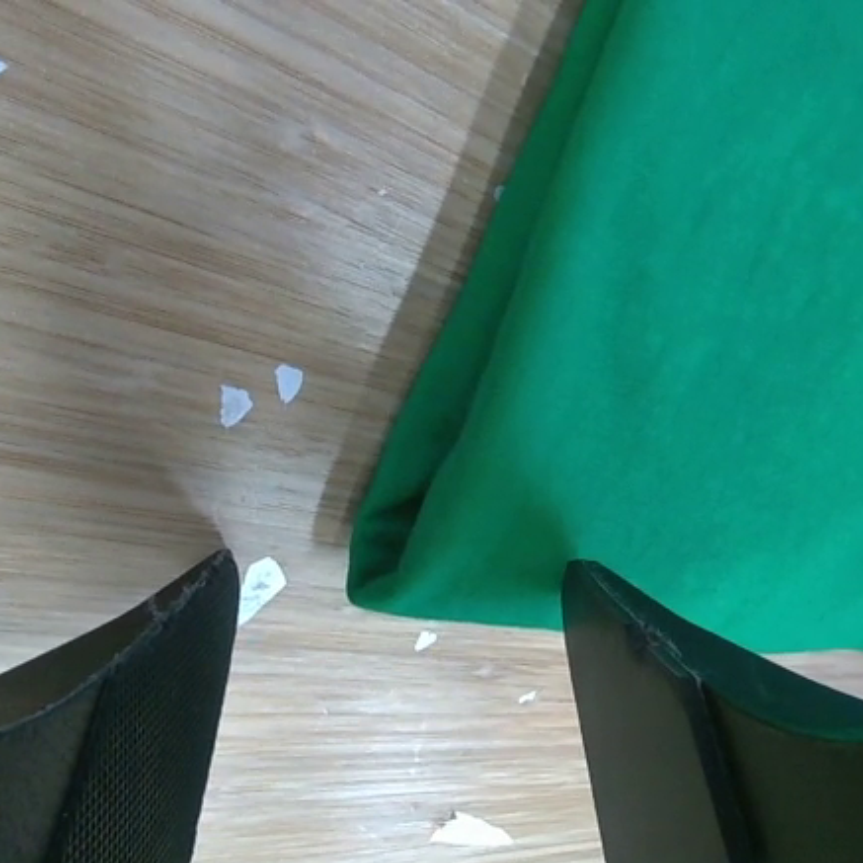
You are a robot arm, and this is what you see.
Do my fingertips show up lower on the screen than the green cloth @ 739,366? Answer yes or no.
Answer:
Yes.
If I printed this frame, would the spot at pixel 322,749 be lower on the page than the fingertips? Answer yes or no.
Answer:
Yes.
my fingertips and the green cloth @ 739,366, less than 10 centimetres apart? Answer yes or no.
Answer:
Yes.
